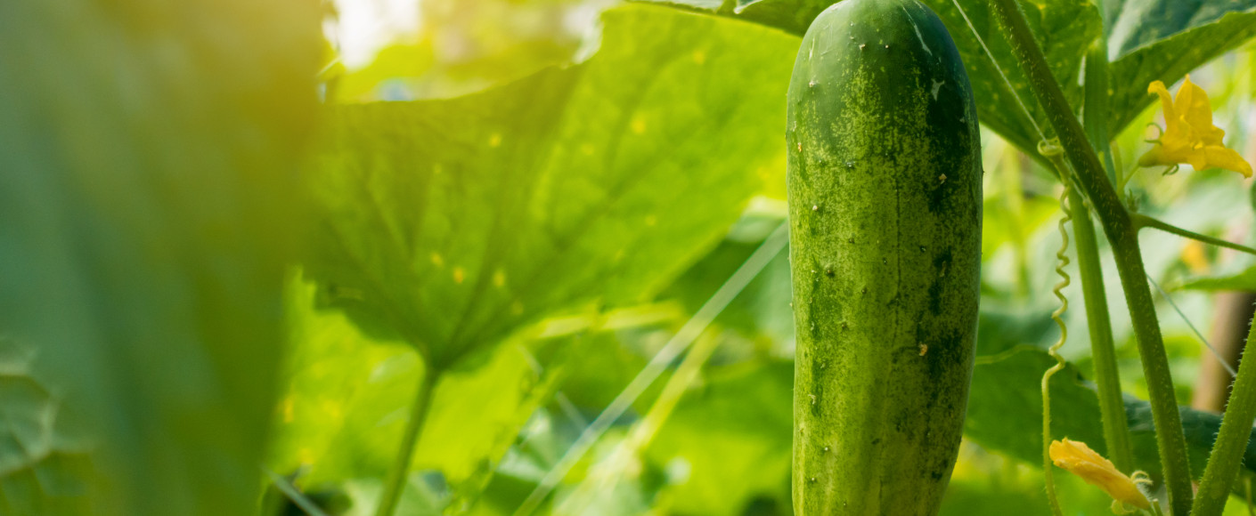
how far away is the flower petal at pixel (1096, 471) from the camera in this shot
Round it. 27 cm
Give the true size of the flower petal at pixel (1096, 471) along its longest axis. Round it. 3 cm
